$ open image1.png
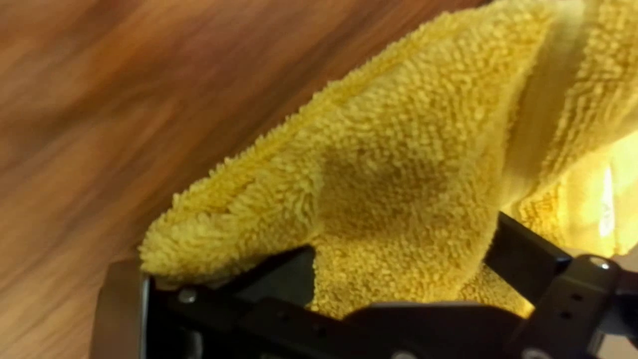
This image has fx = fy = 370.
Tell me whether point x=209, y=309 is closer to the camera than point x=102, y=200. Yes
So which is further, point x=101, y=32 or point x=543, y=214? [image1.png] Point x=543, y=214
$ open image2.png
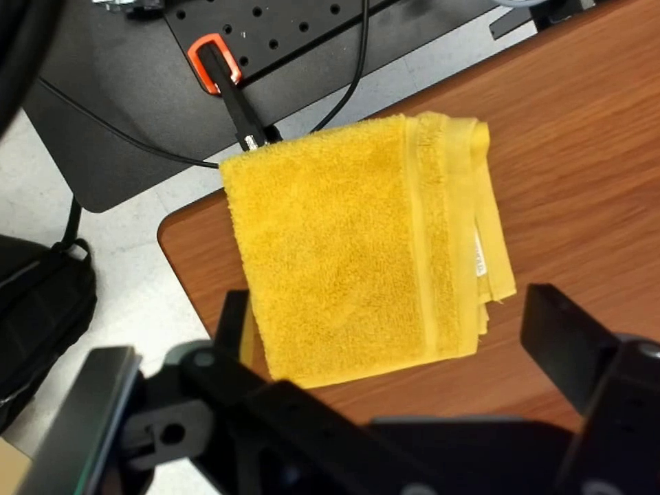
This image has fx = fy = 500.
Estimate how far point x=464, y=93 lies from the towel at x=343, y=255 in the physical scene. Approximately 0.133 metres
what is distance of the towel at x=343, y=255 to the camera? Approximately 0.333 metres
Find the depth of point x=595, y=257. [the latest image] Approximately 0.364 metres
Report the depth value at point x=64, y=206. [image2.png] Approximately 1.107 metres
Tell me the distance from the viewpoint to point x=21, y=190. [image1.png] Approximately 0.112 metres
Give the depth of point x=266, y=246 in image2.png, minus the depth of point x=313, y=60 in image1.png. 0.208 metres
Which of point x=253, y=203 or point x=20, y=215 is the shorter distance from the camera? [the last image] Point x=253, y=203
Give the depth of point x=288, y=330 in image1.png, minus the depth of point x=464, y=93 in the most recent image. -0.259 metres
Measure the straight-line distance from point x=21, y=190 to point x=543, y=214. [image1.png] Approximately 0.183 metres
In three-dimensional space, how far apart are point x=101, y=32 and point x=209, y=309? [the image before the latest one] Approximately 0.083 metres
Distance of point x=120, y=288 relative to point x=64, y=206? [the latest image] Approximately 0.224 metres
